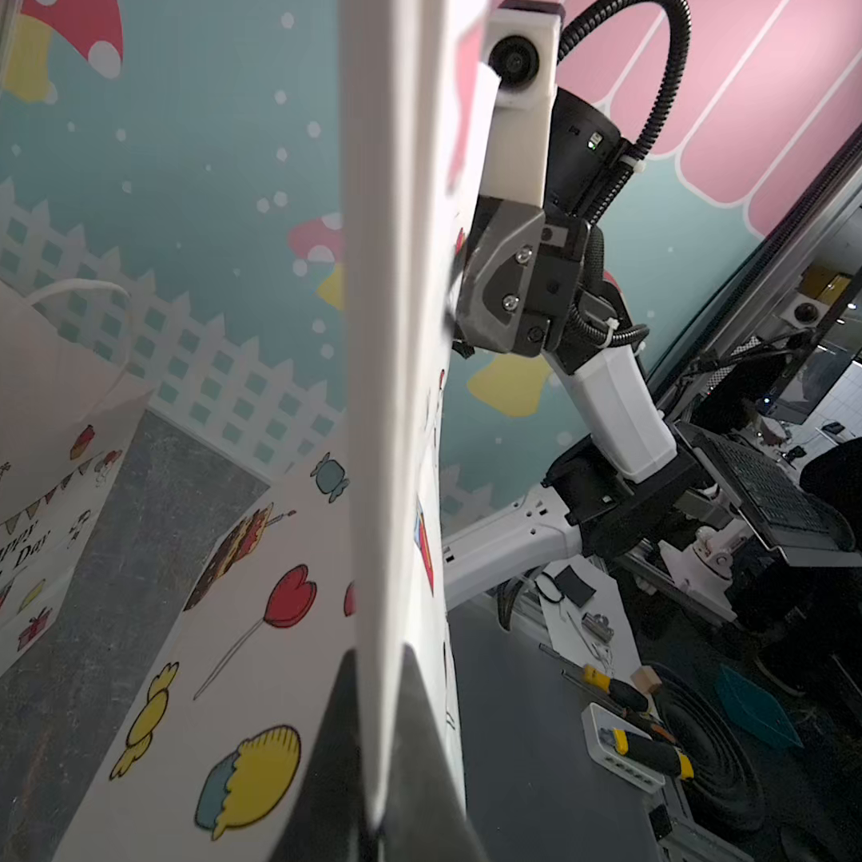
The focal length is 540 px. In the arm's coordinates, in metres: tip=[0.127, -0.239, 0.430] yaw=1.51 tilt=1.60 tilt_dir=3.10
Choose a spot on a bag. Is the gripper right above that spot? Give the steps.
Bag: at (382, 330)
Where the gripper would land: below the image
Gap right in the image ≈ -0.028 m
Gap up in the image ≈ -0.006 m (measured parallel to the ground, though from here the point appears above the landing spot)
Image right, in the arm's axes = (cos(yaw), sin(yaw)) = (cos(1.51), sin(1.51)) = (0.061, 0.998)
Image up, in the arm's axes = (-sin(yaw), cos(yaw)) = (-0.998, 0.061)
Move = gap right × image right + gap up × image up = -0.028 × (0.061, 0.998) + (-0.006) × (-0.998, 0.061) = (0.004, -0.028) m
Target = tip + move = (0.127, -0.239) + (0.004, -0.028) = (0.131, -0.267) m
Distance to move = √(0.004² + (-0.028)²) = 0.028 m
Lined up (within 0.02 m)? 0.028 ≥ 0.02, so no
